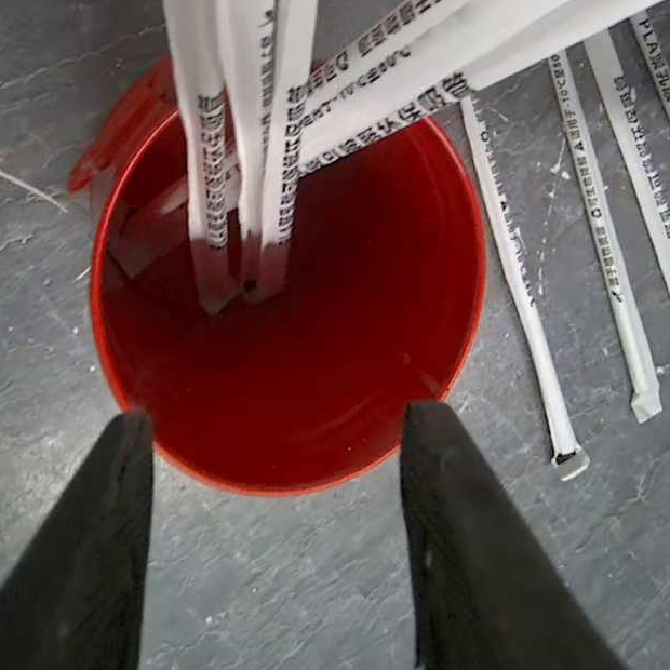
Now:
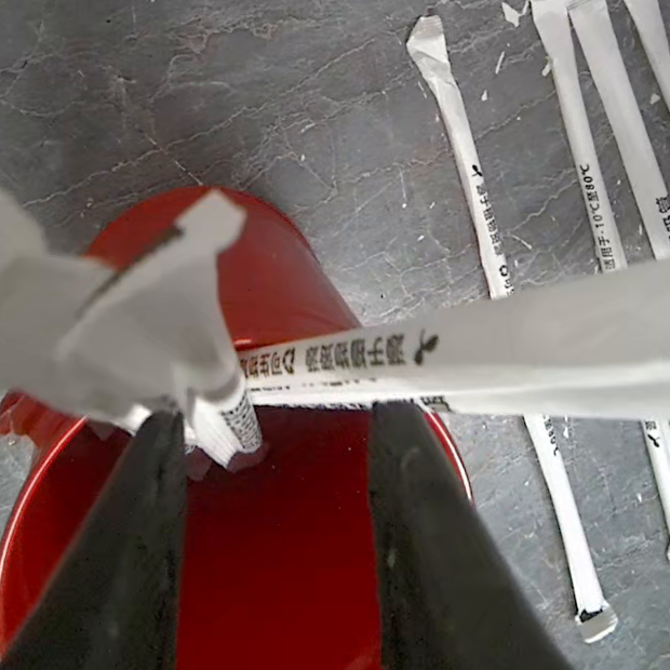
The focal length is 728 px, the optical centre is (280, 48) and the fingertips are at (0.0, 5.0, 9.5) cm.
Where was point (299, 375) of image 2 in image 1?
[353, 70]
